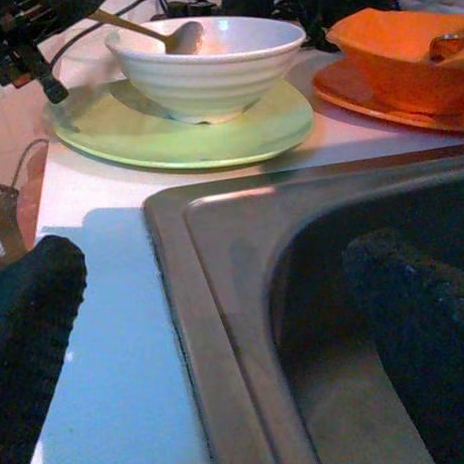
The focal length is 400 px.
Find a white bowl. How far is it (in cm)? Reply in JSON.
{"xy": [208, 86], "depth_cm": 27.8}
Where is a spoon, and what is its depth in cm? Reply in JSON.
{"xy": [184, 41], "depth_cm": 36.6}
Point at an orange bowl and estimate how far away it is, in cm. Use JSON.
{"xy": [400, 86], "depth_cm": 31.2}
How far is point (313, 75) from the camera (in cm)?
43.9
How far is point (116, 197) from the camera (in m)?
0.256
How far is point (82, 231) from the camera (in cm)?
22.9
